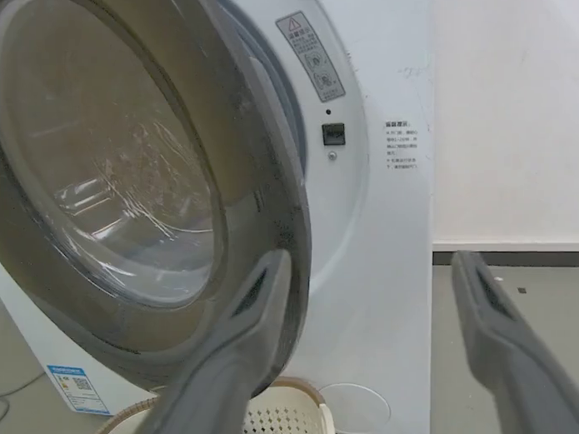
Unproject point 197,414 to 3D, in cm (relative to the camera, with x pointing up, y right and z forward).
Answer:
(-3.3, -1.5, 6.9)

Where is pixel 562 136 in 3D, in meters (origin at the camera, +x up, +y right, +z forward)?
(0.173, 0.568, 0.780)

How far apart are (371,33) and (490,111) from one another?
0.581 metres

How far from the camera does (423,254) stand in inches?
16.59

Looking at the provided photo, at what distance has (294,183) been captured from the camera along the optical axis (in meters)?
0.246

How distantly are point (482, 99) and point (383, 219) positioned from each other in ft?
1.794

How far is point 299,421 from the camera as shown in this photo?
0.557m

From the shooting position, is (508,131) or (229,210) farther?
(508,131)

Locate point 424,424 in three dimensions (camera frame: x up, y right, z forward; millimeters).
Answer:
(-295, 189, 541)

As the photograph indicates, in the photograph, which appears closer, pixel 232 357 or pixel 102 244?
pixel 232 357

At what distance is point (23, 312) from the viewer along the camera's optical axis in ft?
2.126

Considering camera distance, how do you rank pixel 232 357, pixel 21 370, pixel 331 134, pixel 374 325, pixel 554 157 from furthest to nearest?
1. pixel 21 370
2. pixel 554 157
3. pixel 374 325
4. pixel 331 134
5. pixel 232 357

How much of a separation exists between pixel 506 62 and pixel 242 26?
0.611 metres

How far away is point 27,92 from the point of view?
1.533 ft

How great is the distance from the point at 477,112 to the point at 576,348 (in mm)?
508

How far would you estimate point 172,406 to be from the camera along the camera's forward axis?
70 mm

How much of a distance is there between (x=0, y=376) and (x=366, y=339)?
842 mm

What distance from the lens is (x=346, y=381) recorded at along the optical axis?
0.539 m

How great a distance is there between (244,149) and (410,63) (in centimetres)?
18.5

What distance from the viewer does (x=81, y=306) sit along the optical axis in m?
0.527

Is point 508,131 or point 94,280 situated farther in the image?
point 508,131

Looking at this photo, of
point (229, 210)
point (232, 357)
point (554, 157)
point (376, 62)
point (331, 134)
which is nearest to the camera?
point (232, 357)

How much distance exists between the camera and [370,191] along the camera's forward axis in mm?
407
